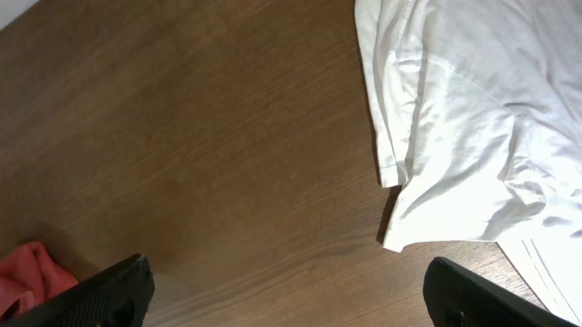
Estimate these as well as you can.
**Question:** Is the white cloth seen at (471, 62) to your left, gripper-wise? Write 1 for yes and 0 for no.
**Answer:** 0

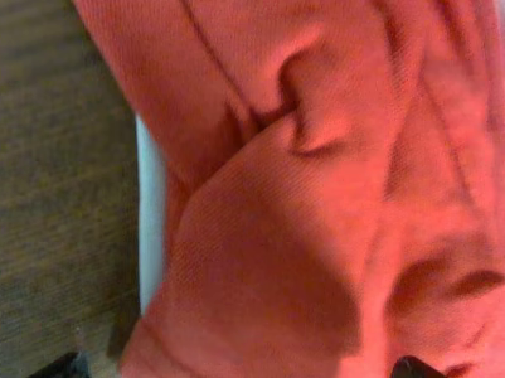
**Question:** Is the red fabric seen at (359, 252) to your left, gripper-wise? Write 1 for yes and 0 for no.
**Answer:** 0

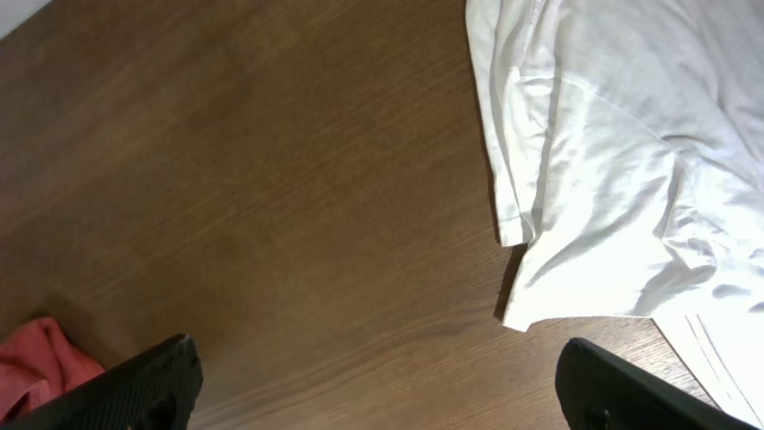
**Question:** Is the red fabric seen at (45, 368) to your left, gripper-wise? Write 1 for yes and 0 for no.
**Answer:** 1

